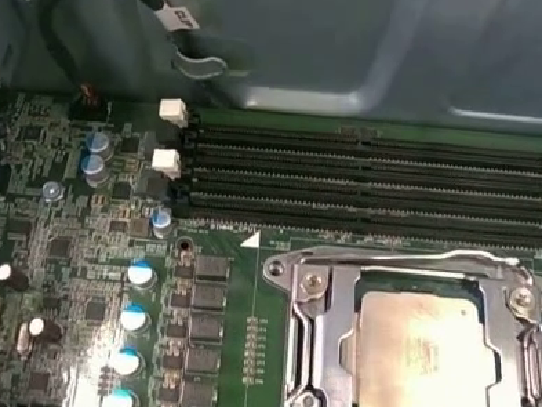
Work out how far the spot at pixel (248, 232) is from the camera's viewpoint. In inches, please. 7.6 in, roughly.
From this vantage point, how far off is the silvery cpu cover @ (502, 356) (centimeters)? I'd estimate 17.4 cm.
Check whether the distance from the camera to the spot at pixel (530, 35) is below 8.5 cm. nope
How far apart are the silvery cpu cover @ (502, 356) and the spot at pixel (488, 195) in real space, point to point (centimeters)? About 5.9 cm.
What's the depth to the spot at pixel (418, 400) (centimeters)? The spot at pixel (418, 400) sits about 16.6 cm away.
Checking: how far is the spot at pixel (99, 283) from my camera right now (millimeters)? Somewhere near 181 mm.
